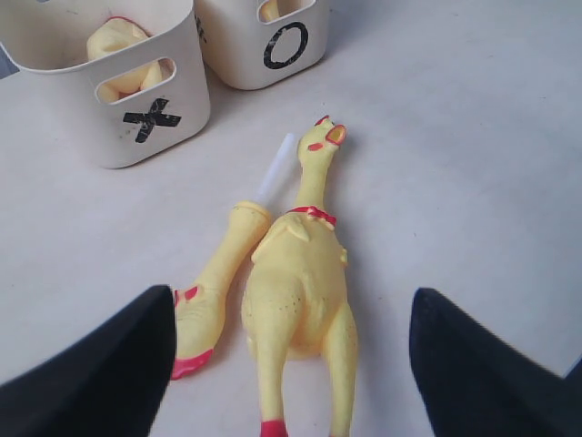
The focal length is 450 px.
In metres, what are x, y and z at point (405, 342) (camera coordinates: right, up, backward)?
(0.096, -0.121, -0.376)

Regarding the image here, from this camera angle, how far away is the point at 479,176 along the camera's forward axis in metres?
0.479

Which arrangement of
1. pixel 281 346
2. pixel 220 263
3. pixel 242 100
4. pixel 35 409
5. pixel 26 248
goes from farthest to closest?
pixel 242 100
pixel 26 248
pixel 220 263
pixel 281 346
pixel 35 409

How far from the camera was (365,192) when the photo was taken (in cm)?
47.4

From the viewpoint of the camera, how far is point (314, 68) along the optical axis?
0.606m

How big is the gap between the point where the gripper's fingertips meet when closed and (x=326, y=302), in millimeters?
221

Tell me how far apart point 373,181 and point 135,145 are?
261 millimetres

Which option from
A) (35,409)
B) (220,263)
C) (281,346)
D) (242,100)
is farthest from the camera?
(242,100)

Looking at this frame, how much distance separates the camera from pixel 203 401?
1.175 ft

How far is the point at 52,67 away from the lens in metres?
0.595

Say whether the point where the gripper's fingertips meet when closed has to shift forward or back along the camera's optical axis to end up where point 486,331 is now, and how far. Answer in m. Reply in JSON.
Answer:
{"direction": "back", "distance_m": 0.028}

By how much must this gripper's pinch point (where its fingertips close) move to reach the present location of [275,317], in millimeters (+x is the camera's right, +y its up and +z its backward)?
(-12, -53, -201)

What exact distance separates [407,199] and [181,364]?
26.8 cm

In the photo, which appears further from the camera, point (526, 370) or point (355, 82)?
point (355, 82)

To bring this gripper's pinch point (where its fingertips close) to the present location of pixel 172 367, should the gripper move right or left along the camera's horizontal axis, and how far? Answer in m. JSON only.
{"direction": "left", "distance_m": 0.032}

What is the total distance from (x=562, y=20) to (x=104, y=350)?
2.464 ft

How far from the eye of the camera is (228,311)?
0.401 meters

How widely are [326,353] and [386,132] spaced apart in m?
0.292

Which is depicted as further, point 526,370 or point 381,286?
point 381,286

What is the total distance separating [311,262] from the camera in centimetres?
35.7

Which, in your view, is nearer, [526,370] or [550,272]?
[526,370]

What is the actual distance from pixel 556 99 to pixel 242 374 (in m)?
0.478

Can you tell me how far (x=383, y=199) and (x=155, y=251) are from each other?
0.237m

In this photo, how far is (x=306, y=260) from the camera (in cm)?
35.6

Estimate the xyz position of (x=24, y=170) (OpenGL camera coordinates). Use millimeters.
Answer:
(-305, 32, -520)

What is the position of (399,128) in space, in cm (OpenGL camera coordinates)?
(12.9, 8.2, -52.8)

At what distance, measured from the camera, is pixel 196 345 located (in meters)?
0.358
